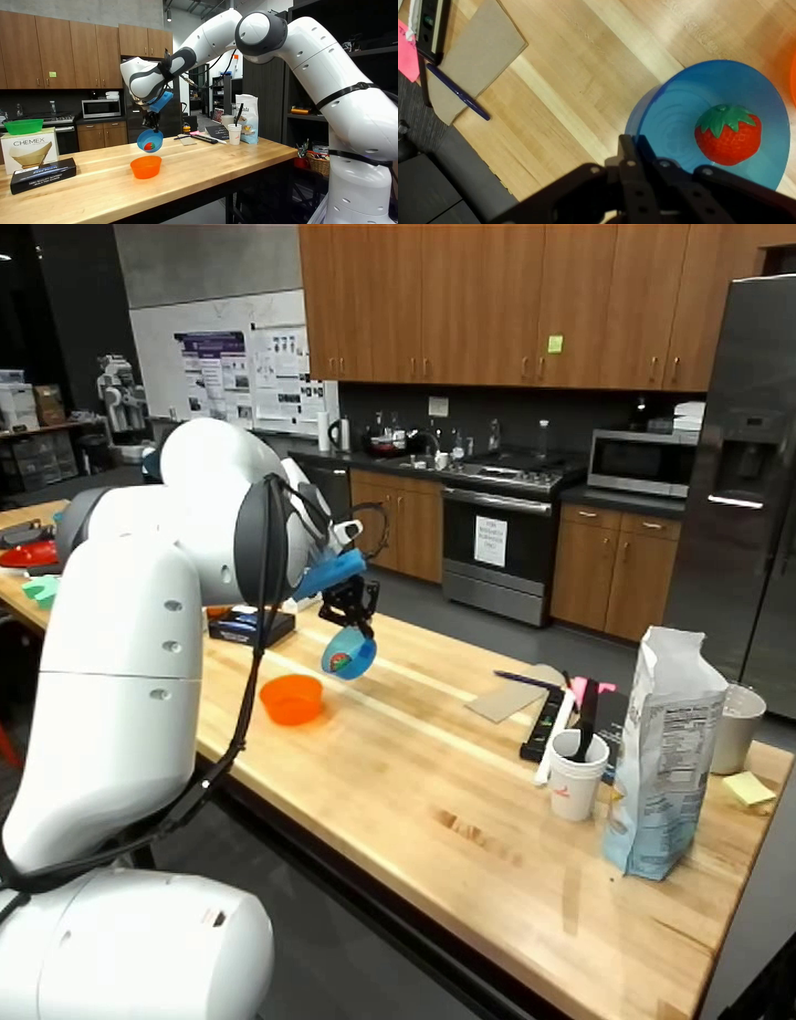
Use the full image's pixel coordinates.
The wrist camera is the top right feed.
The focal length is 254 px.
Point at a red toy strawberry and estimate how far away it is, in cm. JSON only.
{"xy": [730, 145], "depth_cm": 18.2}
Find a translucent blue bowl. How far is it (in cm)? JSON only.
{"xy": [726, 74], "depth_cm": 17.8}
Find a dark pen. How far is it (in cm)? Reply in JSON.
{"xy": [458, 91], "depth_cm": 40.7}
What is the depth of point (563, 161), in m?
0.38
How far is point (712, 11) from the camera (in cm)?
23.6
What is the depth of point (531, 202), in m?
0.10
